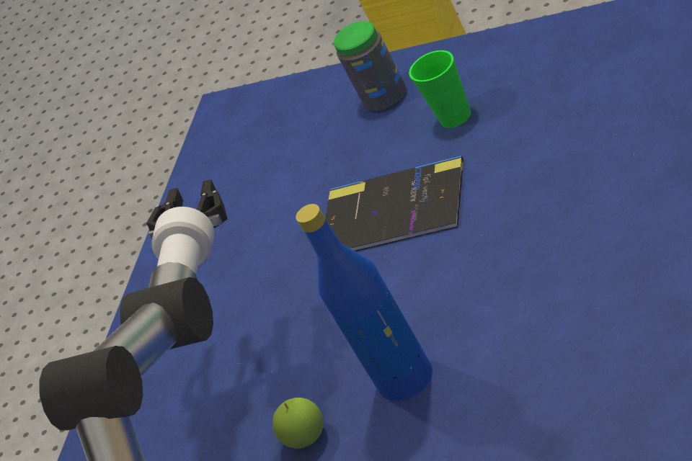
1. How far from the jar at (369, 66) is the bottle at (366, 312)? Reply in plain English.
Roughly 0.62 meters.
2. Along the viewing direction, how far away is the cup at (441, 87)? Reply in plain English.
2.23 meters.
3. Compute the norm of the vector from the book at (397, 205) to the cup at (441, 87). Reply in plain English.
The distance is about 0.19 meters.
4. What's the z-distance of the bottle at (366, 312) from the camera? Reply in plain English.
That's 1.82 meters.
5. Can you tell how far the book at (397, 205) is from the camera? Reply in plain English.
That's 2.19 meters.
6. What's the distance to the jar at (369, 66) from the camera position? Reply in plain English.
Approximately 2.33 meters.
